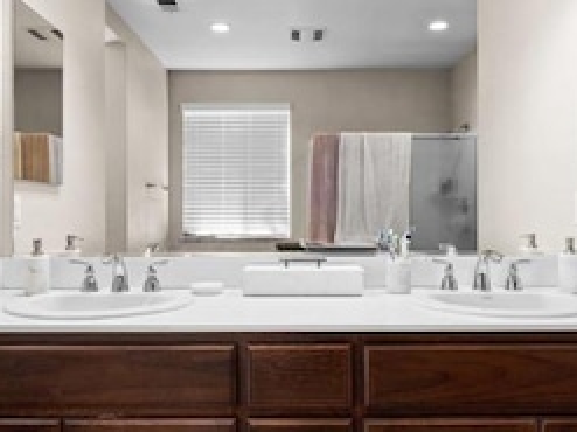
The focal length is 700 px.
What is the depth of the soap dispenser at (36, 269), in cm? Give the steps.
Edges: (38, 237), (35, 294)
Real size ≈ 18.0 cm
Size in pixels = sqrt((38 - 35)^2 + (294 - 237)^2) = 57 px
Depth = focal length * real size / size in pixels = 700 * 18.0 / 57 = 221.1 cm
